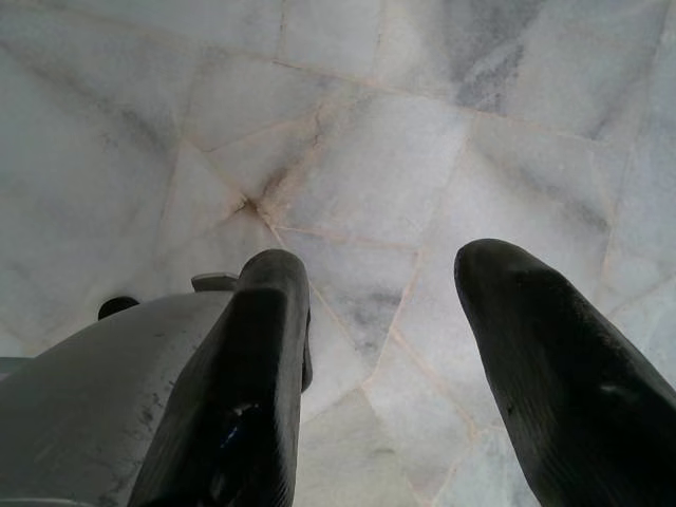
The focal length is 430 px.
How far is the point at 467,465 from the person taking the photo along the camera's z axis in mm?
631

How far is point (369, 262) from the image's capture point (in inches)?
24.85

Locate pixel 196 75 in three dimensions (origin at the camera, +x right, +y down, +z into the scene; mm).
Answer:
(-208, -252, 629)

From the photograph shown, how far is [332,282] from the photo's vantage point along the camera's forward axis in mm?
631

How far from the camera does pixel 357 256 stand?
2.070ft

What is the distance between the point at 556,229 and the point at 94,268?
0.693 meters

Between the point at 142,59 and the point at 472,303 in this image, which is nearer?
the point at 472,303

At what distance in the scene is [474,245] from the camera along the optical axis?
0.099 meters

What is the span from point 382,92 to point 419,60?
74 mm

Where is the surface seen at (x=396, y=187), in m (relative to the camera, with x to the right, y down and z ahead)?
(0.090, -0.086, 0.632)

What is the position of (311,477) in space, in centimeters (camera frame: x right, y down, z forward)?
(-3.8, 35.0, 63.2)

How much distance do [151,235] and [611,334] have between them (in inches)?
25.35

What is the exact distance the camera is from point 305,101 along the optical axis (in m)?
0.631

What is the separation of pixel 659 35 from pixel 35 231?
98.8 centimetres

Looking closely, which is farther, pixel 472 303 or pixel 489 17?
pixel 489 17

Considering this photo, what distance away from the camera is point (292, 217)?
0.629m

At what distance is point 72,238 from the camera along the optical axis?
24.50 inches

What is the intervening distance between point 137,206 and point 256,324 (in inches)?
24.86

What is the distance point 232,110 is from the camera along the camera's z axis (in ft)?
2.064

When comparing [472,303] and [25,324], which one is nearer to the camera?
[472,303]

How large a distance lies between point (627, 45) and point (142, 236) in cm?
79.0
